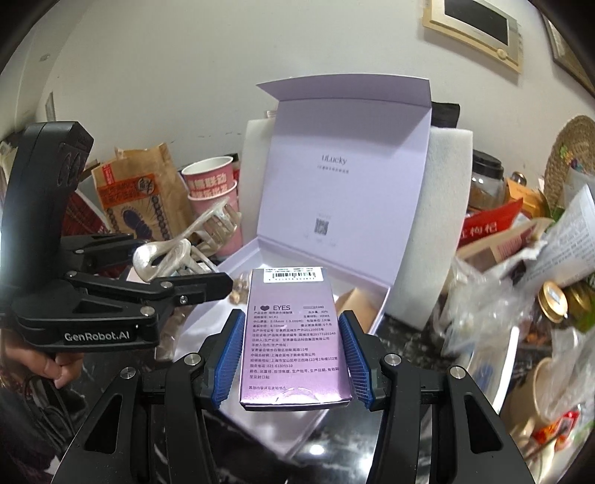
From the small carton at (294, 335) to the spot at pixel (236, 171) it is 16.0 inches.
The additional distance from the camera to the spot at pixel (387, 71), beyond the spot at pixel (394, 294), is 2.1 inches.
The spot at pixel (406, 106) lies at a distance from the spot at pixel (394, 294) of about 9.3 inches.
A straight line from the spot at pixel (266, 422) to the spot at pixel (228, 357) would be 7.0 inches long.
Relative to the camera, the spot at pixel (266, 422) sits at a depth of 7.8 inches.
Seen from the camera, the small carton at (294, 335) lies at a depth of 4.3 inches.
Of the spot at pixel (228, 357) and the spot at pixel (406, 106), the lower depth value goes to the spot at pixel (228, 357).
